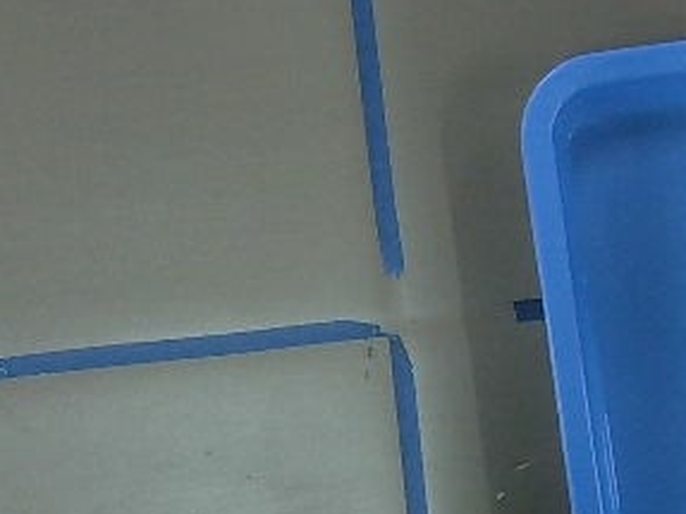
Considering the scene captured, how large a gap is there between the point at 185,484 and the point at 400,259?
0.485 feet

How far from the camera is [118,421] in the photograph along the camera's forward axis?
1.762 feet

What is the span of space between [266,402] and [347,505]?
0.062 metres

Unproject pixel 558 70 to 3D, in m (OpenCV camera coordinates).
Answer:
(0.095, -0.083, 0.488)

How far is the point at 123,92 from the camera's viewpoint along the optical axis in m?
0.542

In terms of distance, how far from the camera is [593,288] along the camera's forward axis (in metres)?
0.514

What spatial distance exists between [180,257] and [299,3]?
132 millimetres

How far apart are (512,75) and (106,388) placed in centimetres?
24.2

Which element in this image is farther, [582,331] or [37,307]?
[37,307]

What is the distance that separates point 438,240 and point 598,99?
99 mm

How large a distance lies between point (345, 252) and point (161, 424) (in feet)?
0.392

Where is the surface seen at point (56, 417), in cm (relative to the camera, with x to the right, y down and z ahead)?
(-13.4, 7.6, 54.0)

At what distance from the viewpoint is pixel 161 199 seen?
1.768ft

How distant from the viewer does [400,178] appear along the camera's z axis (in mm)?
528

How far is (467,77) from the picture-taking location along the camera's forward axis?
52.6 centimetres

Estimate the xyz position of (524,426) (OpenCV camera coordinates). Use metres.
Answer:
(0.086, 0.081, 0.517)

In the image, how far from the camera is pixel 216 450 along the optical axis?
532 mm

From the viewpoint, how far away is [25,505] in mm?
540

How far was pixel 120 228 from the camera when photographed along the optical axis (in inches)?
21.27
